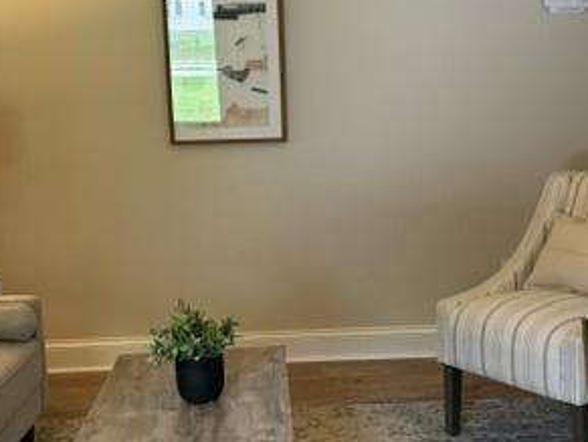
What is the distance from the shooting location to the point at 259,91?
3812 millimetres

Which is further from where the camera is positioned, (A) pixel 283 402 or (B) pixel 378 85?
(B) pixel 378 85

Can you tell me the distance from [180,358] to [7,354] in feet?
2.46

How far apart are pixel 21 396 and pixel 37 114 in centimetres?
153

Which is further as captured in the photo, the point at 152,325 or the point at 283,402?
the point at 152,325

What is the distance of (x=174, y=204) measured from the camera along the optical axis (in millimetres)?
3917

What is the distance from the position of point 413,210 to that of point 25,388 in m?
1.89

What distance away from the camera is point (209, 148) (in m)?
3.88

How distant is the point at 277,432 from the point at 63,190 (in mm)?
2157

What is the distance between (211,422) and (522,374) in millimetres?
1118

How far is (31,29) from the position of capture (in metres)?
3.78

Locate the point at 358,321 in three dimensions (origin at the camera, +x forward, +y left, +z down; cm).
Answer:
(402, -29, 46)

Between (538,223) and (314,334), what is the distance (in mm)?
1166

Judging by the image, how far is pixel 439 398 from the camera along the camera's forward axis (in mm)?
3468

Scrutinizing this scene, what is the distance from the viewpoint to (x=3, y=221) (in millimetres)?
3907

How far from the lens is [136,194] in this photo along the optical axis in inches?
154

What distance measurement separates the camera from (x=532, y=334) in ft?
9.04

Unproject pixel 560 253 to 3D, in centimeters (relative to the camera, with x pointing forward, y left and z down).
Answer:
(313, -94, 11)

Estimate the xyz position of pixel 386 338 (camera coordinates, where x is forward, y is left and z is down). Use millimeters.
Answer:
(4014, -420, 531)

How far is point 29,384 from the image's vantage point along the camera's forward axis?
2.80 m

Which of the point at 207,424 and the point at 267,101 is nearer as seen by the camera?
the point at 207,424
